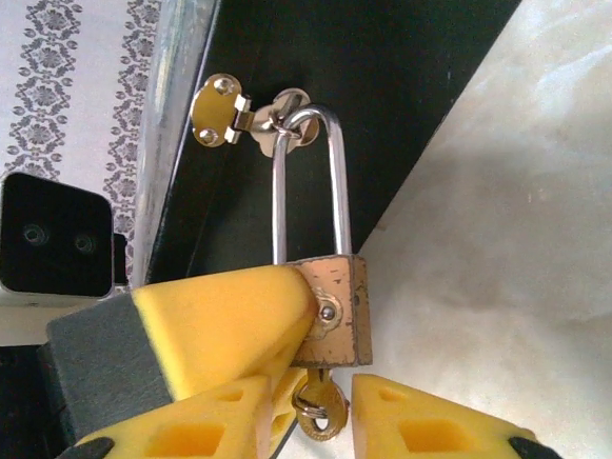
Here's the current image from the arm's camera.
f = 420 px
The spot at (0, 130) appears at a camera distance of 60.7 cm.
The distance between the lens and the spot at (391, 270) is 16.3 cm.
Looking through the camera, the spot at (73, 443) is about 10.4 cm away.
